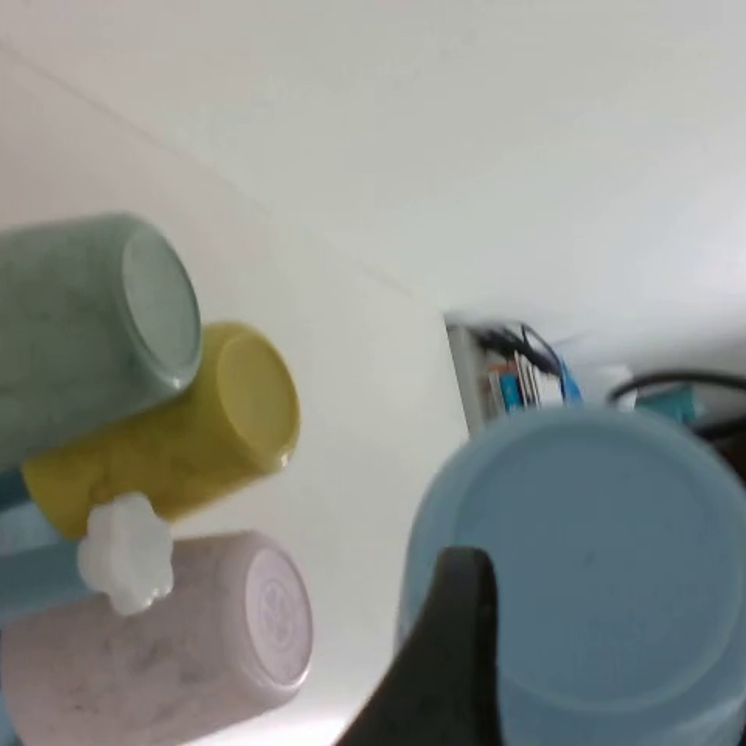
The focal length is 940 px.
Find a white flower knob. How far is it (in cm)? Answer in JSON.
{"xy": [126, 552], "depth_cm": 26.0}
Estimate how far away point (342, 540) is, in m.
0.727
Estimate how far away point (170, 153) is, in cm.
64.2
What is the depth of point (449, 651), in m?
0.091
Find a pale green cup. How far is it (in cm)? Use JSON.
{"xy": [38, 341], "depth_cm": 27.4}
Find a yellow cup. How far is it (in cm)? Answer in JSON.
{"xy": [176, 437], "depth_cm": 32.2}
